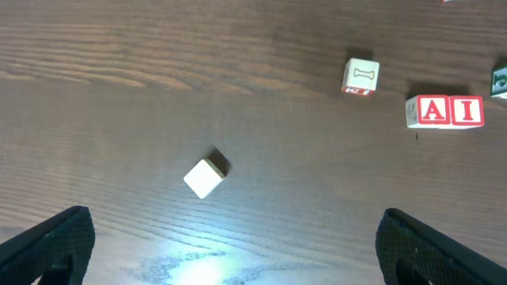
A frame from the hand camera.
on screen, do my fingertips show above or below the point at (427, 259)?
above
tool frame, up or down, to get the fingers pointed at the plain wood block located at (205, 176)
down
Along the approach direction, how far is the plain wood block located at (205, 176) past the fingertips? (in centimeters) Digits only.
19.4
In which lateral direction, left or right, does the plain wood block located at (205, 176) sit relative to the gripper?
left
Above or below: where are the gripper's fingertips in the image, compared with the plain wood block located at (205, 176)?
below
